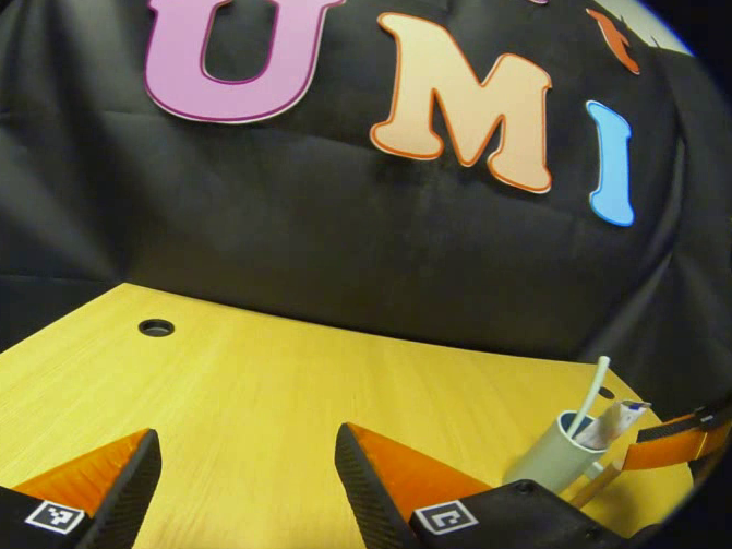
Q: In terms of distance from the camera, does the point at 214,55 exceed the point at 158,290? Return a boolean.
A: false
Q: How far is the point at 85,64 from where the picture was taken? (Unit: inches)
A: 13.3 inches
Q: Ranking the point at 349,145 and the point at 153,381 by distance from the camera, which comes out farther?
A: the point at 349,145
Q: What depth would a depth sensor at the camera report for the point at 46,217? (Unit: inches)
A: 15.5 inches
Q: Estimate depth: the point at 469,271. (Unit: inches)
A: 23.5 inches
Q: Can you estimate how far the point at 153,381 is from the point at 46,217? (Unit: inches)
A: 15.7 inches
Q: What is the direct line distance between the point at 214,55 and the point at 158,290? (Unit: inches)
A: 18.3 inches
